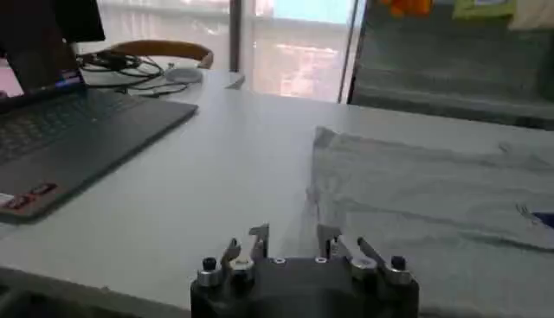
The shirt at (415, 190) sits 36.3 cm from the camera.
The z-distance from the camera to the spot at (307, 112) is 62.1 cm.
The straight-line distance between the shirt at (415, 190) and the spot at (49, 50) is 65.3 cm.
